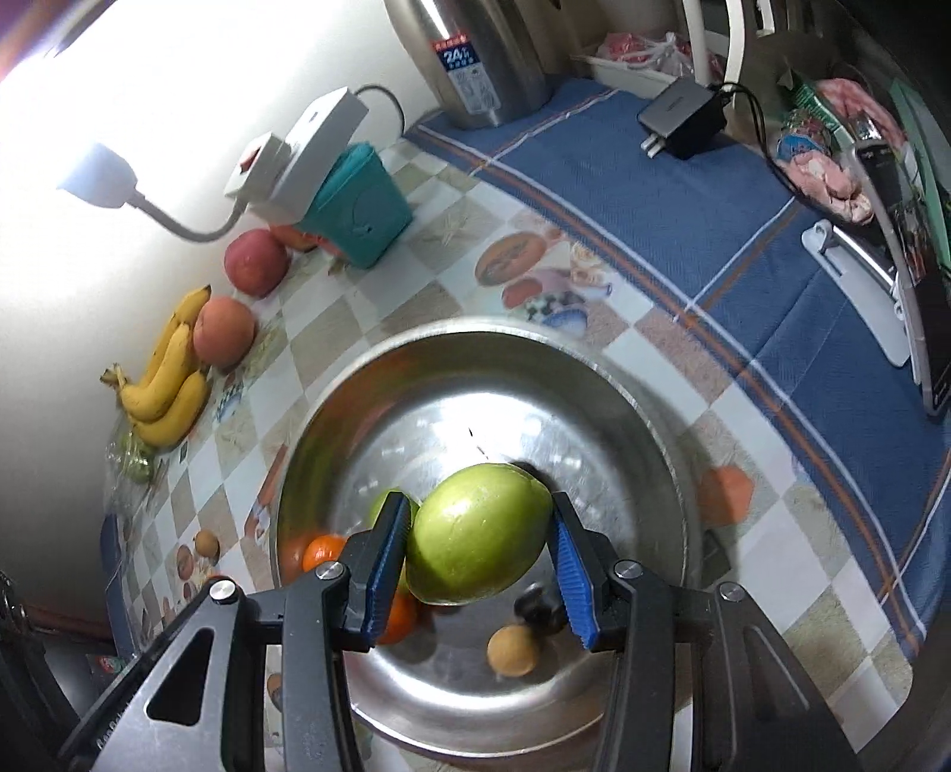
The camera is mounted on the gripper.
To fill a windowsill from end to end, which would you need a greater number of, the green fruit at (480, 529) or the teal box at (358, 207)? The green fruit.
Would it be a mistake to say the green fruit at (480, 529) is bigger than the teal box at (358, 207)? Yes.
